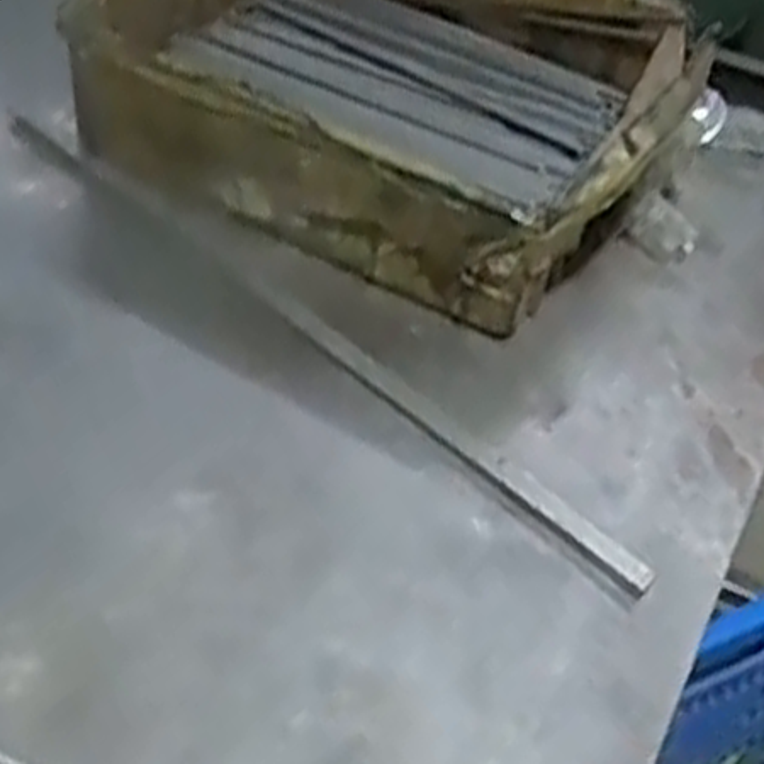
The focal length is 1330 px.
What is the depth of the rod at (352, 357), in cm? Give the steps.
Edge pixels: (16, 113), (648, 588)
Real span ≈ 33.0 cm
Span in pixels = √((648 − 16)² + (588 − 113)²) = 791 px
Depth = focal length × real span / span in pixels = 1330 × 33.0 / 791 = 55.5 cm
